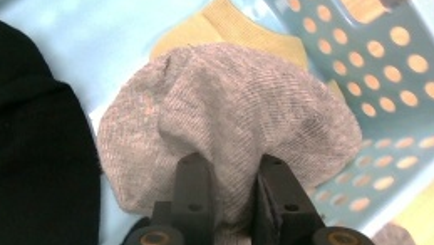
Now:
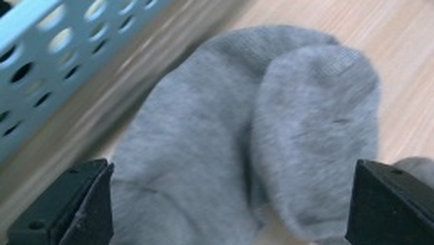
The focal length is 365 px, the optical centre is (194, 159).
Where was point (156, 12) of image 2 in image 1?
hidden
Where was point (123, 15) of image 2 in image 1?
hidden
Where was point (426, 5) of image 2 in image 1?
out of view
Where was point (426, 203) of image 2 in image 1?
on the gripper
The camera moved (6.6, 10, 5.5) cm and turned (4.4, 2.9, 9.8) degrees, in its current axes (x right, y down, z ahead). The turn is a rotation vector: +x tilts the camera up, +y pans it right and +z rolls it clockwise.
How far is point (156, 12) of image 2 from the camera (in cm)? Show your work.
In image 1: hidden, so can't triangulate
Estimated depth ≈ 16.6 cm
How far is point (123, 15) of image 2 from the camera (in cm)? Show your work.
In image 1: hidden, so can't triangulate
Estimated depth ≈ 13.5 cm
